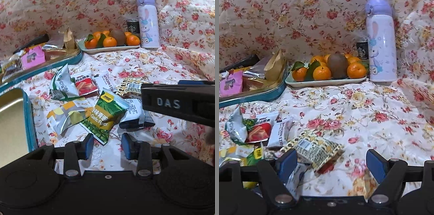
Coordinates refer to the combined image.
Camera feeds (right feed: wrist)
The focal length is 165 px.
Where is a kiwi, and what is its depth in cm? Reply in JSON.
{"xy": [338, 66], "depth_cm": 36.2}
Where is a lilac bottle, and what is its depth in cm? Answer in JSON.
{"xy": [381, 42], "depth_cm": 31.4}
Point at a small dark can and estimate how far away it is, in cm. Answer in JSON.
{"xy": [362, 51], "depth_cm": 38.6}
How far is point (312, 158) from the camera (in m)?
0.182
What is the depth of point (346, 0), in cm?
33.2
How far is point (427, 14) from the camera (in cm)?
25.4
